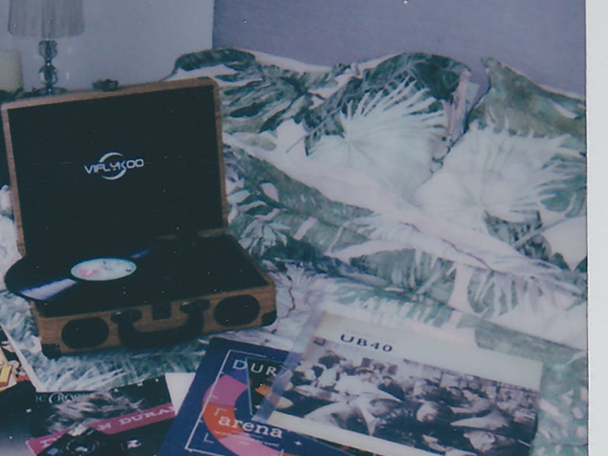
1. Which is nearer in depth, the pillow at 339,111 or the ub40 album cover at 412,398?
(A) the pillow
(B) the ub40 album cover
(B)
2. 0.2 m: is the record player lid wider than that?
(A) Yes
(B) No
(A)
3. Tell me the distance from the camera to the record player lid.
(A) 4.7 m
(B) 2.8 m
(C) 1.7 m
(C)
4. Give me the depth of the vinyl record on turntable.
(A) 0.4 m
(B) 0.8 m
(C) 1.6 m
(C)
